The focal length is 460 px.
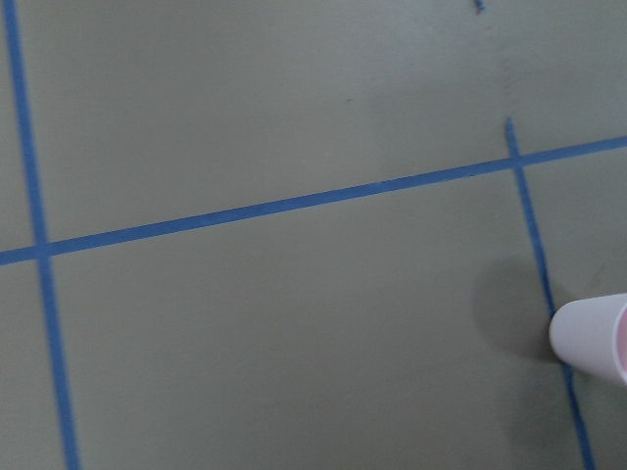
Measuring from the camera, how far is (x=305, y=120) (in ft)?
1.267

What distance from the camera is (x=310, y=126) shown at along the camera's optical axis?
38.6 centimetres

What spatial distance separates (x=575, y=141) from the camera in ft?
1.402

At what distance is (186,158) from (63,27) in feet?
0.468

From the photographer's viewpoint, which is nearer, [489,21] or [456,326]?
[456,326]

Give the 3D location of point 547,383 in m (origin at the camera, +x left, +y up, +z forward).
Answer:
(-0.202, -0.126, 0.394)

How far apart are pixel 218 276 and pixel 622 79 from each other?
43.0 cm

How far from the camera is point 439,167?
0.401 metres

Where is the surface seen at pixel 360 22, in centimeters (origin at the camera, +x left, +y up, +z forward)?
(-4.1, 19.2, 40.5)

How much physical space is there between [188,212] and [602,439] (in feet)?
1.327

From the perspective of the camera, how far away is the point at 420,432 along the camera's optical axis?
37.0 cm

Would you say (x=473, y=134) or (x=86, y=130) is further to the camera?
(x=473, y=134)

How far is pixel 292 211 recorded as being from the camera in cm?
37.5

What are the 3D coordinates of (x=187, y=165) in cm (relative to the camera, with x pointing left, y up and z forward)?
(10.1, 5.8, 36.5)

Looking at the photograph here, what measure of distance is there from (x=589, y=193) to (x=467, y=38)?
18.3 centimetres

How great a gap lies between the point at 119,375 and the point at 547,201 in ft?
1.279

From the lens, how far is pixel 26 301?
1.095 ft

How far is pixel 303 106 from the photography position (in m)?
0.387

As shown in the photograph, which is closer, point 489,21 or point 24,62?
point 24,62

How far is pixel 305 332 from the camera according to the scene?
0.365 m

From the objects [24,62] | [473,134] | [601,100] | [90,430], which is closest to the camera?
[90,430]

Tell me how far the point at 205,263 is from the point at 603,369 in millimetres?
308

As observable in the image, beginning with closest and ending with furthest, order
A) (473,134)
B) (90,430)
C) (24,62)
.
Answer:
1. (90,430)
2. (24,62)
3. (473,134)
